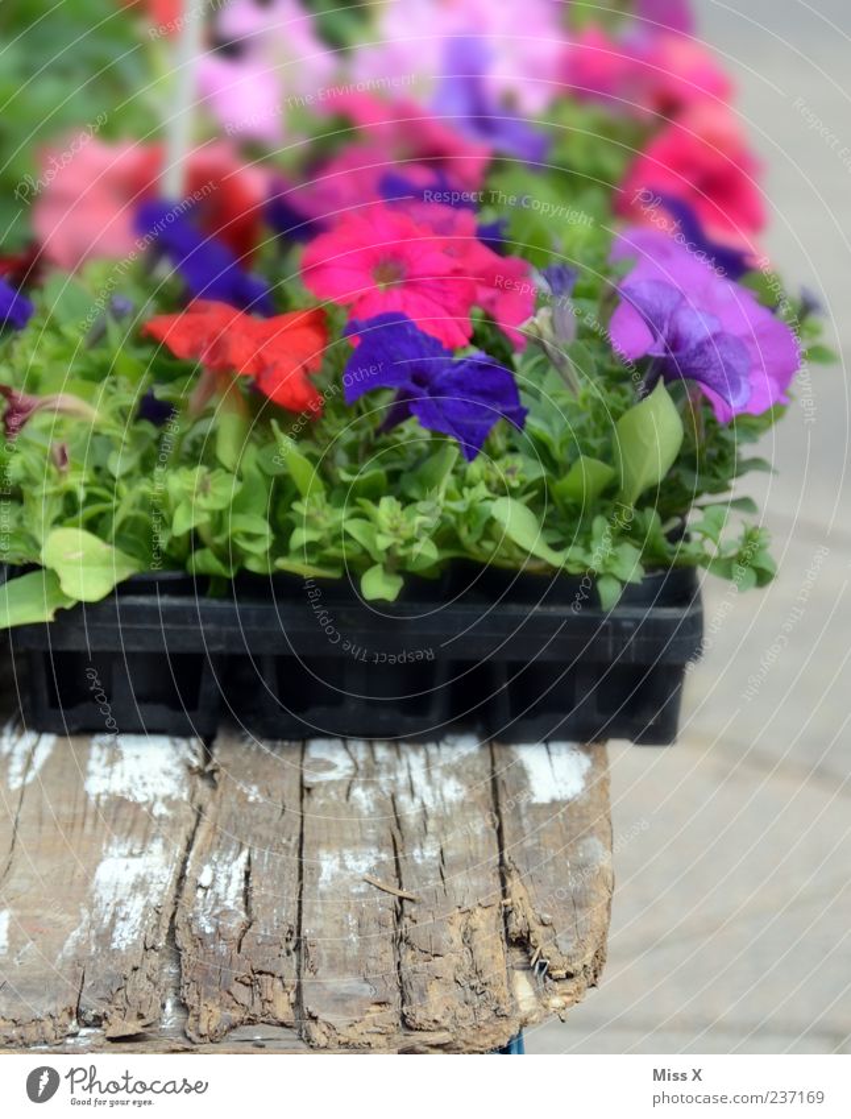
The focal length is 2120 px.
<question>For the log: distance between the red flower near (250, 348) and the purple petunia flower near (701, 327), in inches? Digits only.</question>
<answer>6.0</answer>
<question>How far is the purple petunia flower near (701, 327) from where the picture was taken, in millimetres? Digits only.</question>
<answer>707</answer>
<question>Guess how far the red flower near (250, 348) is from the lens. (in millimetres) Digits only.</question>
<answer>714</answer>
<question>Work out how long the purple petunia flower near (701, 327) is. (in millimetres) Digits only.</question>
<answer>77</answer>
